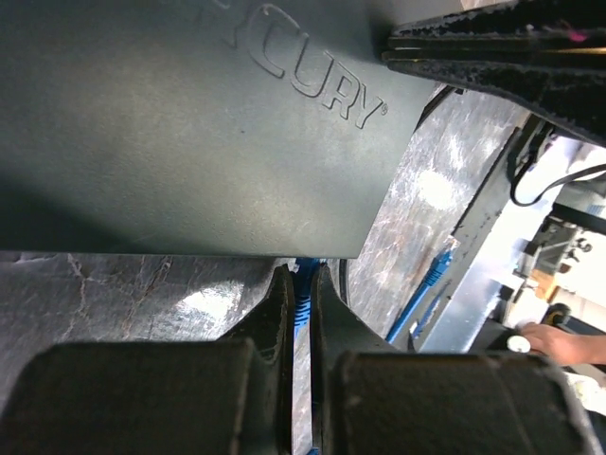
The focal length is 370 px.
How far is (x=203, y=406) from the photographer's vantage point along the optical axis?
31mm

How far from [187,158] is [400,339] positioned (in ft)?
1.05

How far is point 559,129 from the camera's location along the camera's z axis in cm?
39.1

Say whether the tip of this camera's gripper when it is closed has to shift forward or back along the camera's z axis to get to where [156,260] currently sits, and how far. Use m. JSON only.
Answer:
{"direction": "back", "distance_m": 0.041}

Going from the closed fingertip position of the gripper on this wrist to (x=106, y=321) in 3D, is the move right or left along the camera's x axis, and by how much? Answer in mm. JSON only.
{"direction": "left", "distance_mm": 56}

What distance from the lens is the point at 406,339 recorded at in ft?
1.21

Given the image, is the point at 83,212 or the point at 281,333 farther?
the point at 281,333

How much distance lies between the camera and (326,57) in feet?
0.29

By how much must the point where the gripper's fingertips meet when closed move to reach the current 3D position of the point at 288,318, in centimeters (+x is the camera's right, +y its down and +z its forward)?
(-0.4, 0.5, -5.2)

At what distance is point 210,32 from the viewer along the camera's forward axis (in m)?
0.07

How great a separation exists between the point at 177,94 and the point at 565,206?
4.55 metres

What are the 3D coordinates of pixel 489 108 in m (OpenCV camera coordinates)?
(0.132, -0.088, 0.270)

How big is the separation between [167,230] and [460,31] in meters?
0.08

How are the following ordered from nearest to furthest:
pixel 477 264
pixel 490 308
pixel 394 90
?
pixel 394 90 → pixel 477 264 → pixel 490 308

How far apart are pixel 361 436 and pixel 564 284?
15.912 ft

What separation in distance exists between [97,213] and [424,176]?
0.20m

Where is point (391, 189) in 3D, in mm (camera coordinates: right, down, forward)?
(46, -22, 205)

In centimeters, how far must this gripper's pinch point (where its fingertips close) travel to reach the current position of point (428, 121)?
11.7

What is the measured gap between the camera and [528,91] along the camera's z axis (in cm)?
7.3

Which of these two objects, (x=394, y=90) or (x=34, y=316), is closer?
(x=34, y=316)

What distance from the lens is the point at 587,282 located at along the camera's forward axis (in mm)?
3890

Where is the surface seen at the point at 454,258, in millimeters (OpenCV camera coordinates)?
(147, 30, 372)

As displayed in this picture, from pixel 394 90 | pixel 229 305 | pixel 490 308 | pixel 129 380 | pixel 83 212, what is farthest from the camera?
pixel 490 308

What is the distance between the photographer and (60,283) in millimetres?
90

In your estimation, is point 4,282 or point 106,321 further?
point 106,321

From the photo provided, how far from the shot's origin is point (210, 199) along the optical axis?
8.2cm

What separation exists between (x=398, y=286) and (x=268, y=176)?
21.5 cm
